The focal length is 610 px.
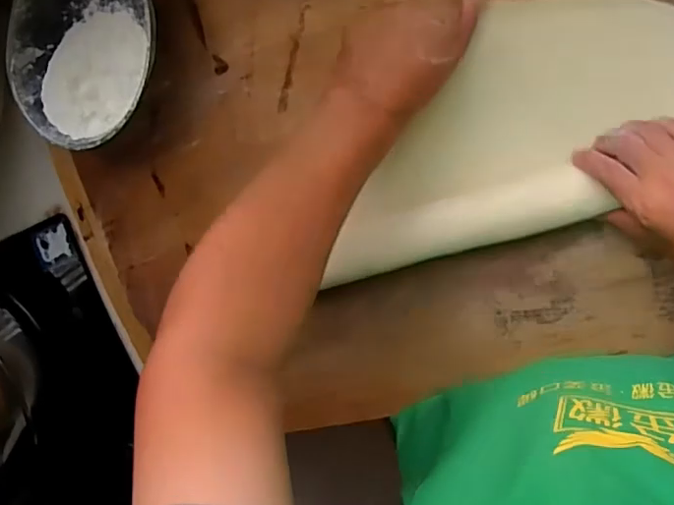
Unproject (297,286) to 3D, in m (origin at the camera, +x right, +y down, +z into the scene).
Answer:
(-0.024, 0.021, 0.374)

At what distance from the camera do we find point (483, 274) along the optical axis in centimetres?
54.7

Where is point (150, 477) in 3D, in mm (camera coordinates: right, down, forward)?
(-110, 118, 308)

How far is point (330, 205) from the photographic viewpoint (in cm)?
39.6

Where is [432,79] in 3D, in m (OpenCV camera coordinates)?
(0.066, -0.128, 0.434)

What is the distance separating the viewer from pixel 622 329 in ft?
1.775

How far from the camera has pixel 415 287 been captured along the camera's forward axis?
56.6 cm

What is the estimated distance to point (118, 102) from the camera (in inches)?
21.19

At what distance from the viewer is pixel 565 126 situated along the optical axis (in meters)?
0.469

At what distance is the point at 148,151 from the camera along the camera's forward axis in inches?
23.83

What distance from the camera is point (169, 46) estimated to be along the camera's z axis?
556 mm

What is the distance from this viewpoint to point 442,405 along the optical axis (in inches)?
21.55
